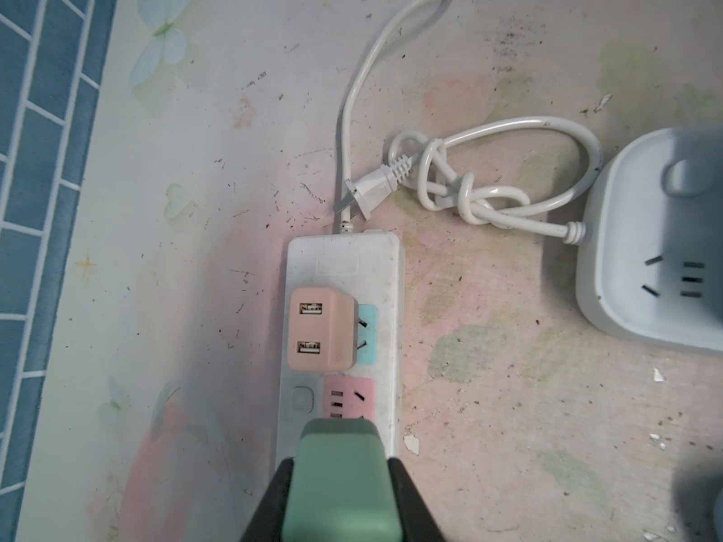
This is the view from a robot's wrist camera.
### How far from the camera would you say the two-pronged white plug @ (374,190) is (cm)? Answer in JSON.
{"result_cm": 21}

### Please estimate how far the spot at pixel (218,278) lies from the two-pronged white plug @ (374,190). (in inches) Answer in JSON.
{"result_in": 6}

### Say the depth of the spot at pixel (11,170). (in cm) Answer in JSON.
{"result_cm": 29}

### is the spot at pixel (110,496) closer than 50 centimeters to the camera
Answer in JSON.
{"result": true}

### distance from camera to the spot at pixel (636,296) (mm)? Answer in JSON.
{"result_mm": 158}

